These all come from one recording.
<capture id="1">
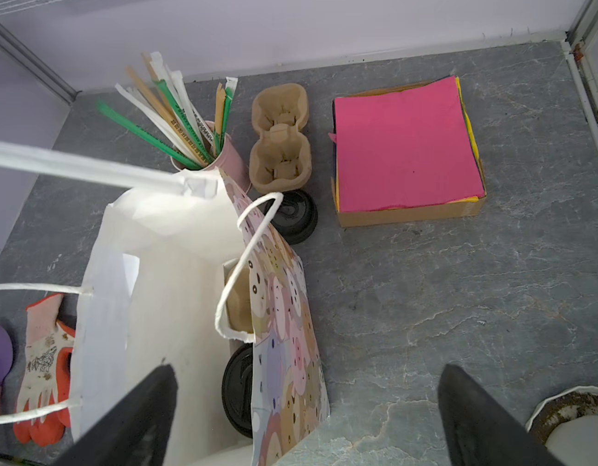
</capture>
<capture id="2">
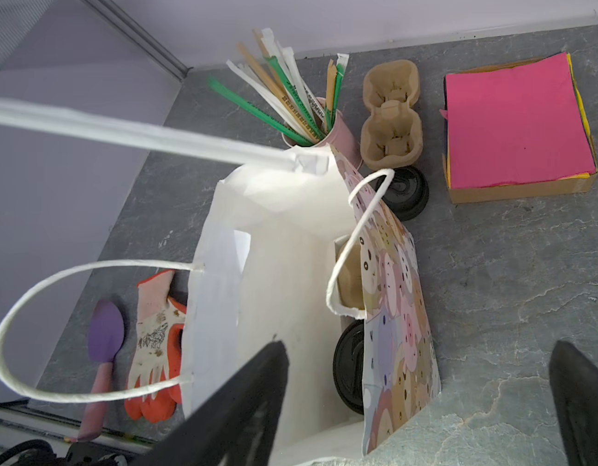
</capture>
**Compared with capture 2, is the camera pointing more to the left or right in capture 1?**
right

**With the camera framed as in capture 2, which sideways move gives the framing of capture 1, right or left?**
right

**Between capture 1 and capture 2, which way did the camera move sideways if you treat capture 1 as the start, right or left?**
left

